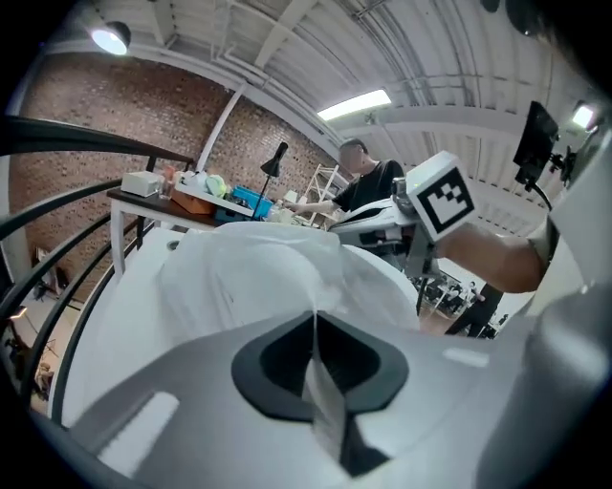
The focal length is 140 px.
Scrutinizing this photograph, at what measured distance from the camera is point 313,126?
8.619ft

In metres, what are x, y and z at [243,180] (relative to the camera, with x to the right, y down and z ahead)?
(-1.239, -1.146, 2.442)

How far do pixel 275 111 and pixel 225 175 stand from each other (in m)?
1.54

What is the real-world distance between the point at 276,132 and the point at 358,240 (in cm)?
310.8

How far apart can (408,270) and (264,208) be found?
3.407 ft

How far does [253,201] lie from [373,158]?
3699mm

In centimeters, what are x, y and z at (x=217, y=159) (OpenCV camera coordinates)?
(-159.9, -141.4, 206.5)

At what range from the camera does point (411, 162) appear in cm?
267.7

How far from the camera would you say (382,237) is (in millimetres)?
173

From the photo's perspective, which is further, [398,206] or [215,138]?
[215,138]

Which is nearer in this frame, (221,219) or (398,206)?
(398,206)

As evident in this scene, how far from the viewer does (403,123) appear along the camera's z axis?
4.731ft

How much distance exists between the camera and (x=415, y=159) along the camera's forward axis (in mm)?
2469

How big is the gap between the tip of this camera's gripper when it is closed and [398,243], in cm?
13.6

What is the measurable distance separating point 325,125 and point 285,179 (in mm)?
1349

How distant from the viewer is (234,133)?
2.01m

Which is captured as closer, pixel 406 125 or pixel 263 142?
pixel 406 125

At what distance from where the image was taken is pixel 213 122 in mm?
1750

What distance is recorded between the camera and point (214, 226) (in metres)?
0.60

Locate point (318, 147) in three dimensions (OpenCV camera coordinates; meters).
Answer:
(0.204, -2.126, 2.936)

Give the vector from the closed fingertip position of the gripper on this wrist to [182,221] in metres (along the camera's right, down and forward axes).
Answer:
(-0.580, -0.144, 0.412)

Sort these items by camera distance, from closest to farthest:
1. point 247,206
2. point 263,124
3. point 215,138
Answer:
1. point 247,206
2. point 215,138
3. point 263,124

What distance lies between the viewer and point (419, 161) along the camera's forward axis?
248.0 cm

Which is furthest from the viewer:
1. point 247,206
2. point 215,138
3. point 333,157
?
point 333,157

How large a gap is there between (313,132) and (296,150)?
56.7cm

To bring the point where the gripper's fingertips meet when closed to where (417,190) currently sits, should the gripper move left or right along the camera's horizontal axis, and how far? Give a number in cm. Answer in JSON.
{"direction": "right", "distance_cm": 9.3}
